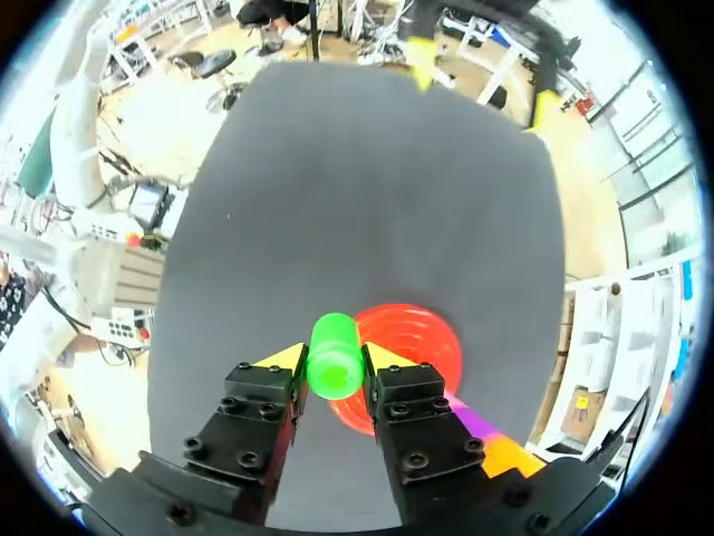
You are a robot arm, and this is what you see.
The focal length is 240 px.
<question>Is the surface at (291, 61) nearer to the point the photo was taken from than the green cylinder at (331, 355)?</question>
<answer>No.</answer>
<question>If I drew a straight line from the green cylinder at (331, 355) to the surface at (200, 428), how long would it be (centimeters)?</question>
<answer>33 cm.</answer>
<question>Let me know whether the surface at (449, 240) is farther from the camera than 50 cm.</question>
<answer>No.</answer>
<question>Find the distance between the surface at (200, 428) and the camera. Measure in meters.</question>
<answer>0.24 m.</answer>
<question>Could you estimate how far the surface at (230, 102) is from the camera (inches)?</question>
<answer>47 in.</answer>
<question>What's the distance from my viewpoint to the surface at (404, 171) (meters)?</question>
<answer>0.31 m.</answer>
